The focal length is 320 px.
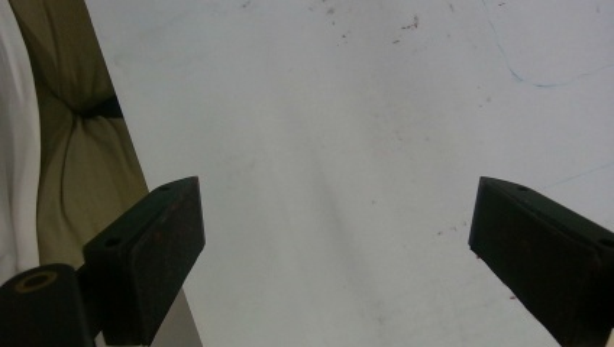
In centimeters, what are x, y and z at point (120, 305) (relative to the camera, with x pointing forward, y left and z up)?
(6.3, 3.8, -2.7)

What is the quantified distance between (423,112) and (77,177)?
0.36 meters

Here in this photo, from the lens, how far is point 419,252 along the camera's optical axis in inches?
9.58

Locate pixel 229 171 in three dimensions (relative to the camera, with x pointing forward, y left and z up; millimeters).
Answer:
(248, 61, 1)

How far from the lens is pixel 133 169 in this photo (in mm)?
361

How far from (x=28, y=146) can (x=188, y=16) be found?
235 mm

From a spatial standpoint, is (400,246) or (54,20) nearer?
(400,246)

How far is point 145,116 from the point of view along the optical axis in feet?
0.82

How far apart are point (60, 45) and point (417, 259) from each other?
0.45 meters

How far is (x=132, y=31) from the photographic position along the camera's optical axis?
252 mm

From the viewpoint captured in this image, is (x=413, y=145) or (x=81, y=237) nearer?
(x=413, y=145)

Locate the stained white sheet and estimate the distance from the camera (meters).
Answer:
(346, 107), 0.247 meters

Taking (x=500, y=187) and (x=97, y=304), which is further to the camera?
(x=500, y=187)

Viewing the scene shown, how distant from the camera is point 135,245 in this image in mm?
63

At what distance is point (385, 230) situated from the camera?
24.4cm

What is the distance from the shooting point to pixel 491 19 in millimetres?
247

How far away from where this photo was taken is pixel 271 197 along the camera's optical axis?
24.7 cm

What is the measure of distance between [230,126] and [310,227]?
0.10 metres
